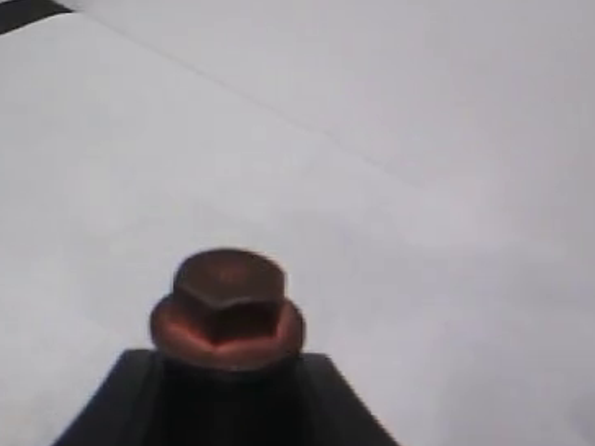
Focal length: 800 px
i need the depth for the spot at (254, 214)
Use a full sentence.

The camera depth at the spot at (254, 214) is 596 millimetres.

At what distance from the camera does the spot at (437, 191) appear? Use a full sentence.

The camera depth at the spot at (437, 191) is 709 millimetres.

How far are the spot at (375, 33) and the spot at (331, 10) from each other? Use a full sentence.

The spot at (331, 10) lies at a distance from the spot at (375, 33) of about 42 millimetres.

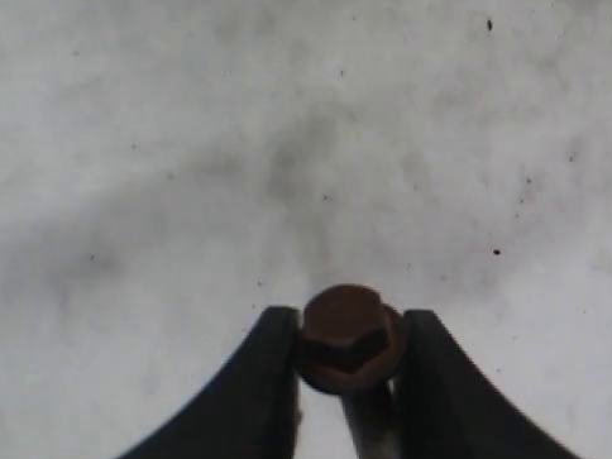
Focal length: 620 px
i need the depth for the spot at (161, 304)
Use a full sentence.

The camera depth at the spot at (161, 304) is 174 millimetres.

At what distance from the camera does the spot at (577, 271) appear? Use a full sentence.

The camera depth at the spot at (577, 271) is 206 millimetres.

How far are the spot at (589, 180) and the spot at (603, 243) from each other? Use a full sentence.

The spot at (603, 243) lies at a distance from the spot at (589, 180) of about 23 millimetres.

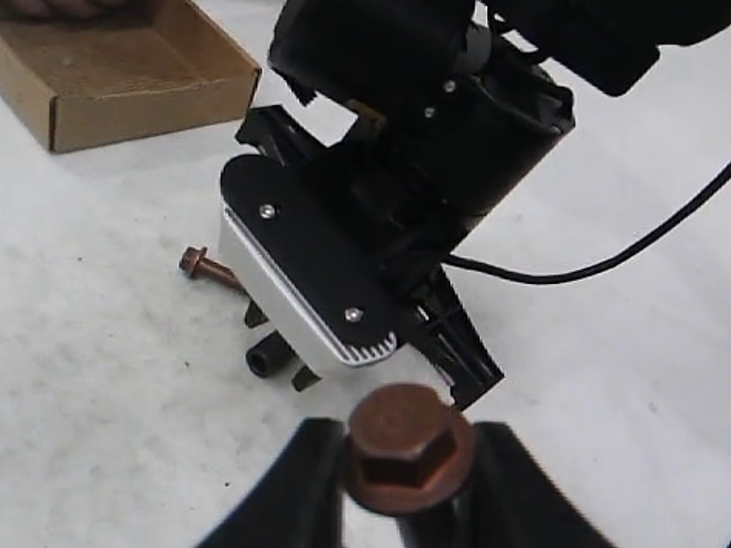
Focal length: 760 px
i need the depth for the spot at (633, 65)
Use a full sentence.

The camera depth at the spot at (633, 65) is 247 millimetres.

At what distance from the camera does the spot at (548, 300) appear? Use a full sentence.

The camera depth at the spot at (548, 300) is 519 millimetres.

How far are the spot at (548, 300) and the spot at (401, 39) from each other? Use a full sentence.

The spot at (401, 39) lies at a distance from the spot at (548, 300) of about 316 millimetres.

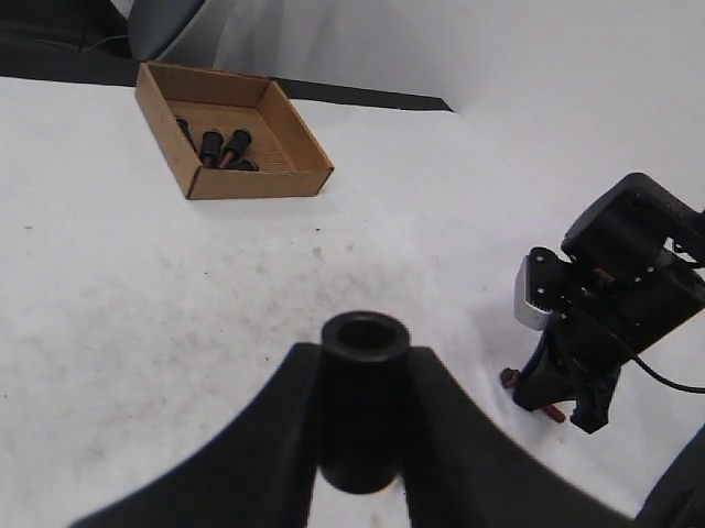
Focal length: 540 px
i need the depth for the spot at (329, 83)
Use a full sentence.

The camera depth at the spot at (329, 83) is 1229 millimetres.

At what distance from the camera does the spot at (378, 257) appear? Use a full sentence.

The camera depth at the spot at (378, 257) is 554 millimetres.

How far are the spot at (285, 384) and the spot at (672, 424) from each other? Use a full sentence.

The spot at (672, 424) lies at a distance from the spot at (285, 384) of about 632 millimetres.

